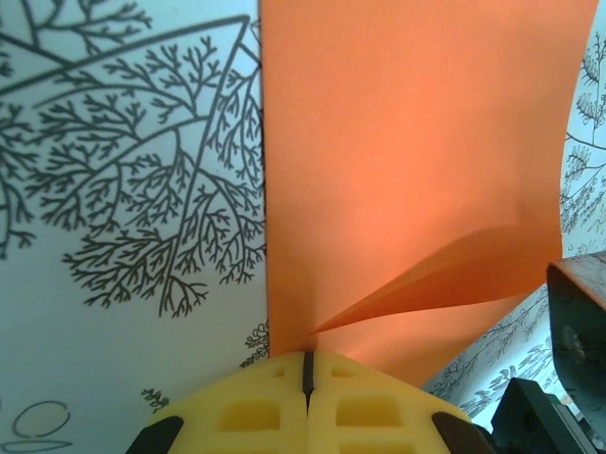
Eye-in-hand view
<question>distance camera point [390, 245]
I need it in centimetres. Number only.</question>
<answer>9.5</answer>
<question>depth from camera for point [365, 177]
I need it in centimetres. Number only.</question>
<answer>8.1</answer>
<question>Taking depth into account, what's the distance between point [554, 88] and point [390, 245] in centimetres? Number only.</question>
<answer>6.8</answer>
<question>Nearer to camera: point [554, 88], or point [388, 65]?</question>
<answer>point [388, 65]</answer>
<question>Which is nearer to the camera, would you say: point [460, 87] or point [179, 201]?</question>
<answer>point [179, 201]</answer>
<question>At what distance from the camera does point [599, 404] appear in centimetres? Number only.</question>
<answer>9.6</answer>
